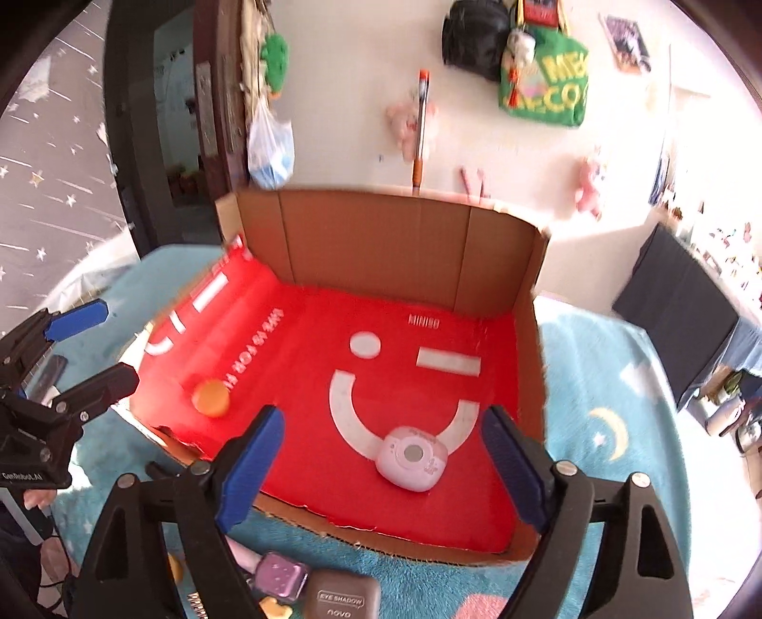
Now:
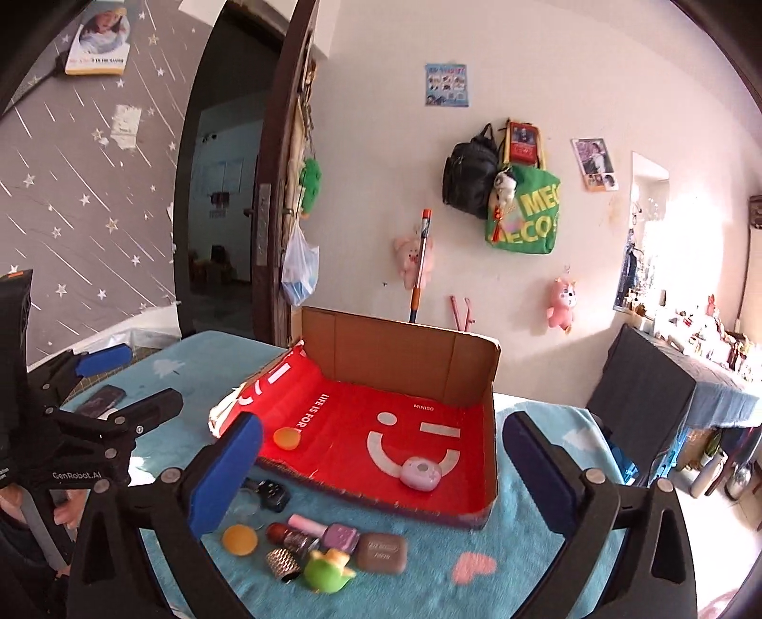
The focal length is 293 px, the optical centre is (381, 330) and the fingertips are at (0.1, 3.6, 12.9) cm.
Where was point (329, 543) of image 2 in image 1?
[263, 587]
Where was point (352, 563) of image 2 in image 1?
[296, 616]
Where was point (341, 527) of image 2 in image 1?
[278, 562]
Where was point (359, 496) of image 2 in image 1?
[307, 514]
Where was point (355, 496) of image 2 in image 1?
[301, 514]
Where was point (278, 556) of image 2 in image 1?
[196, 603]
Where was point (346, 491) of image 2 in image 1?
[288, 503]
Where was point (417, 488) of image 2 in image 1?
[404, 487]
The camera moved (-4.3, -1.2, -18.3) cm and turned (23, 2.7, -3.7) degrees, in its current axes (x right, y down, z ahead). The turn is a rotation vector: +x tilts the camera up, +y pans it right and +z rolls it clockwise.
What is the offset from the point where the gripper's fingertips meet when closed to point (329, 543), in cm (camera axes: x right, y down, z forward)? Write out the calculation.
In image 1: (263, 587)
Lens distortion: too large to triangulate
Depth ≈ 22.9 cm
Right of the camera ≈ -5.2 cm
Down from the camera ≈ 21.0 cm
From the fingertips = (right, down, depth) − fingertips = (-5.2, 21.0, 22.9) − (0.1, 3.6, 12.9) = (-5.3, 17.4, 10.0) cm
Would the fingertips close on that exact spot? no
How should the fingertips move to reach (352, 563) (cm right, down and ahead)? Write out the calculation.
In image 1: (296, 616)
Lens distortion: too large to triangulate
Depth ≈ 22.3 cm
Right of the camera ≈ -3.0 cm
Down from the camera ≈ 23.2 cm
From the fingertips = (right, down, depth) − fingertips = (-3.0, 23.2, 22.3) − (0.1, 3.6, 12.9) = (-3.1, 19.6, 9.4) cm
Would the fingertips close on that exact spot? no
